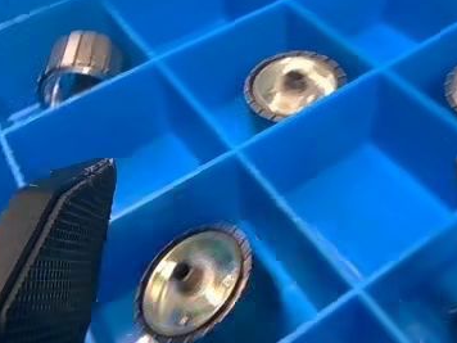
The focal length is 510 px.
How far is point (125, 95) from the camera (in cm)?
17.3
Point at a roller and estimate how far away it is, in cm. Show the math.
Location: (194, 280)
Opposite edges: (147, 329), (240, 237)
Apparent size = √((240 - 147)² + (329 - 237)²) = 131 px
Real size ≈ 3.4 cm
Depth = focal length · real size / apparent size = 510 · 3.4 / 131 = 13.2 cm
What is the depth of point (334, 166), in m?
0.183
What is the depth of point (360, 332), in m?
0.123
